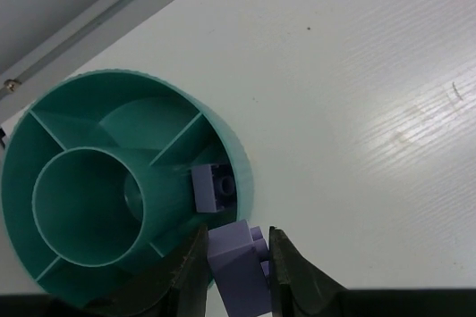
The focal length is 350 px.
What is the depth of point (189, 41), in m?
0.28
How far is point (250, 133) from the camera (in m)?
0.28
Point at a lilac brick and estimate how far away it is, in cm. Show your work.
Location: (237, 246)
Edge pixels: (228, 225), (258, 316)
Apparent span = sqrt((258 - 228)**2 + (316 - 225)**2) = 96 px
True span ~ 3.9 cm
Distance = focal length * true span / apparent span = 350 * 3.9 / 96 = 14.2 cm
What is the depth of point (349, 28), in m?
0.26
